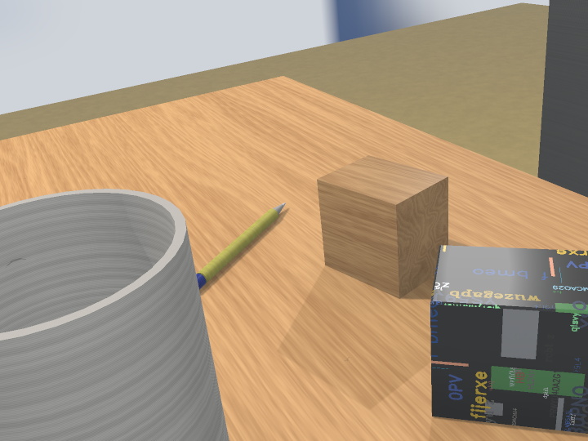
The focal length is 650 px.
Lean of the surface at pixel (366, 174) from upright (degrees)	90
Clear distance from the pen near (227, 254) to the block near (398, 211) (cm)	5.4
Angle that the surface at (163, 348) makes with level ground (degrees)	90
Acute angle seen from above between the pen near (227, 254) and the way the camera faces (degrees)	30
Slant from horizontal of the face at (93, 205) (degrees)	90
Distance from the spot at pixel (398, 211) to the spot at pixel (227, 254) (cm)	11.5
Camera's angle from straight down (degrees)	64
